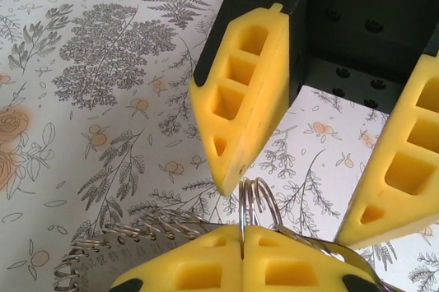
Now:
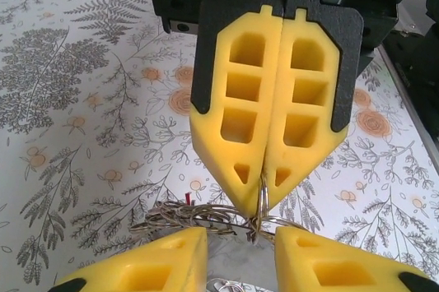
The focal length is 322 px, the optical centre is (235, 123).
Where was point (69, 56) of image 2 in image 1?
[136, 35]
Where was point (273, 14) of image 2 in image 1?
moved
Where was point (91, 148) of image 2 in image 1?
[153, 135]
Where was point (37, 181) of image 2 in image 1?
[97, 161]
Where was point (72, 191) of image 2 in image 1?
[132, 178]
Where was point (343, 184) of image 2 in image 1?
hidden
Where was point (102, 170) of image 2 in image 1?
[163, 160]
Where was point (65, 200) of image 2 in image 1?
[124, 186]
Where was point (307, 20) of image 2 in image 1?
moved
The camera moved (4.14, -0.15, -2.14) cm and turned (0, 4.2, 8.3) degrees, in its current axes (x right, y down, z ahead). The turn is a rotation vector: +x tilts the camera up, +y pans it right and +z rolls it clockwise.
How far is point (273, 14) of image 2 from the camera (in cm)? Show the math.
Match in image 1: it moved, so can't triangulate
Estimated depth ≈ 10.0 cm
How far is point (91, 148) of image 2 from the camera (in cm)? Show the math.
Match in image 1: (153, 135)
Lens distortion: small
With the camera's turn undone = (153, 135) rotated by (0, -4.2, -8.3) degrees = (130, 149)
Shift in x = 130 − 91 = 39 px
Pixels from centre = 130 − 235 = -105 px
Depth = (focal length × move right − pixels from centre × move ahead) / shift = (322 × 4.14 − (-105) × (-2.14)) / 39 = (1333.08 − 224.7) / 39 = 1108.38 / 39 = 28.4 cm
